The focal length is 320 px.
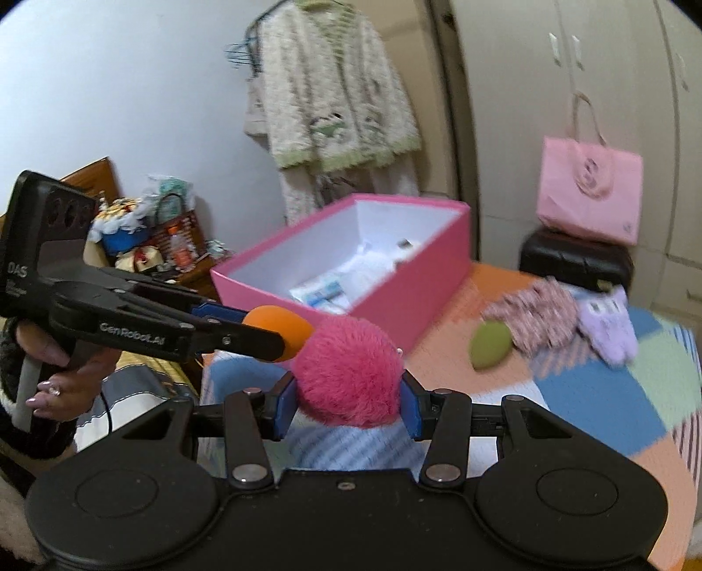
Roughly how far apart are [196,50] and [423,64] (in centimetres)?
103.1

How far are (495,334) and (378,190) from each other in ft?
3.66

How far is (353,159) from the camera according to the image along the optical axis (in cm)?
100.9

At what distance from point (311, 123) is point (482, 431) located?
3.440 ft

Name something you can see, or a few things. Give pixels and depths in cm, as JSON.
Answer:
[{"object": "table cover", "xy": [606, 395], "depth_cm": 23.9}, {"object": "green egg-shaped sponge", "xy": [490, 345], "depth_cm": 30.3}, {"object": "pink pompom", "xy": [349, 371], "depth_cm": 13.0}]

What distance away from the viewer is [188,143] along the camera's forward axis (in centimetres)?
124.2

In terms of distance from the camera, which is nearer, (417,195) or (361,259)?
(361,259)

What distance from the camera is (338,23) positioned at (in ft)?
2.72

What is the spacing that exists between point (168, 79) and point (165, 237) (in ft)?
2.46

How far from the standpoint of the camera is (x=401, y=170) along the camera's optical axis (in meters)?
1.24

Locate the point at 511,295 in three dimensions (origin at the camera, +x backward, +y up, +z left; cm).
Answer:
(-34.7, 1.1, -19.3)

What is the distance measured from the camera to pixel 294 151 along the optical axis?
2.987 ft

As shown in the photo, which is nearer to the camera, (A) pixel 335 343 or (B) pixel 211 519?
(B) pixel 211 519

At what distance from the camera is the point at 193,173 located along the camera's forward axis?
130.8 centimetres

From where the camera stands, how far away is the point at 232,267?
1.277ft

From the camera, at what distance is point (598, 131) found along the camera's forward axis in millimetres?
638

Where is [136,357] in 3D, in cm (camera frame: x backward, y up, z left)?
(-87.0, -16.2, 65.8)

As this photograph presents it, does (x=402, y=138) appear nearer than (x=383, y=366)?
No
